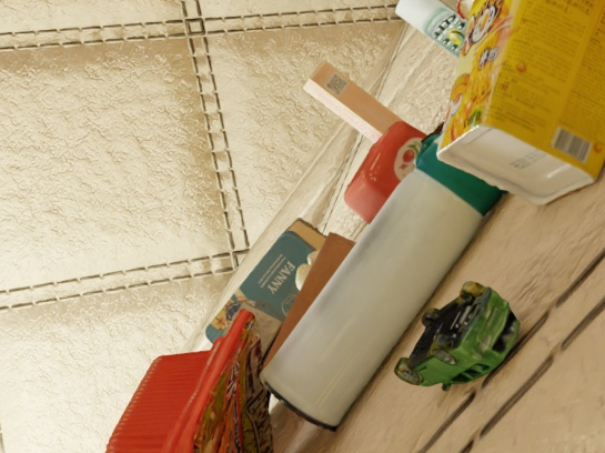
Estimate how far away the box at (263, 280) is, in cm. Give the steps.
Endpoints: (307, 221), (211, 342)
Physical size ≈ 16.5 cm
Size in the image = sqrt((307 - 211)^2 + (342 - 221)^2) = 154 px
Focal length ≈ 1020 px
Depth = focal length * physical size / size in the image = 1020 * 16.5 / 154 = 109.3 cm
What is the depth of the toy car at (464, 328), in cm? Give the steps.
Endpoints: (403, 381), (508, 302)
Physical size ≈ 6.9 cm
Size in the image = sqrt((508 - 403)^2 + (381 - 302)^2) = 131 px
Depth = focal length * physical size / size in the image = 1020 * 6.9 / 131 = 53.7 cm
